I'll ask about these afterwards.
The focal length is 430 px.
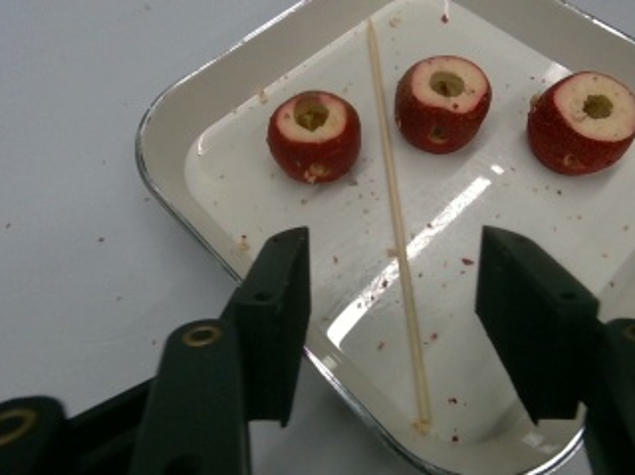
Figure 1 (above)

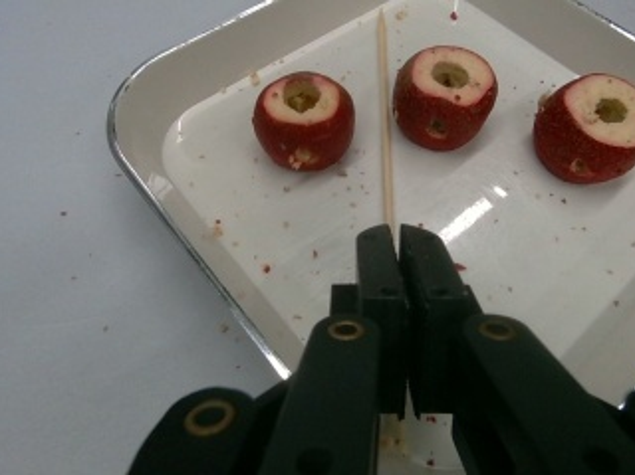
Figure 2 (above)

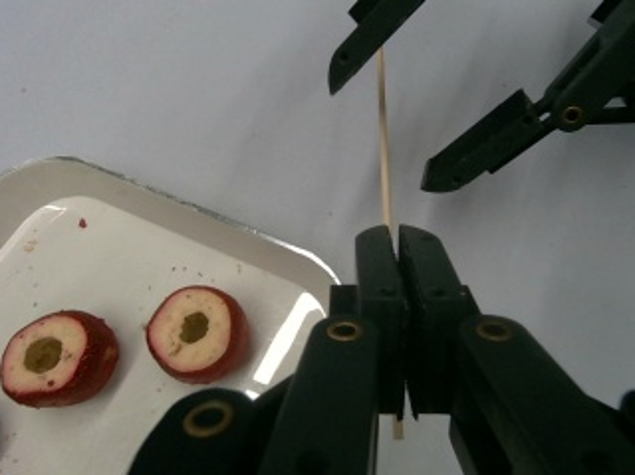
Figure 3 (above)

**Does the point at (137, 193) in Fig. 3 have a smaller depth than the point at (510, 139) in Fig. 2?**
No.

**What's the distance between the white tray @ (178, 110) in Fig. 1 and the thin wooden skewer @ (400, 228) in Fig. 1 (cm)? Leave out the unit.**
8.2

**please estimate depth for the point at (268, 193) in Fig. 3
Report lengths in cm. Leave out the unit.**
18.1

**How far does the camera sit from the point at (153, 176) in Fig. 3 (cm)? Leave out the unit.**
18.9

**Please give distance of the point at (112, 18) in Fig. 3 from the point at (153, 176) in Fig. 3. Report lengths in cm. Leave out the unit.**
10.4

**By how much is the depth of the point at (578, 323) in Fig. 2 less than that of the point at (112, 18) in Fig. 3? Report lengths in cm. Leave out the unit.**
12.5

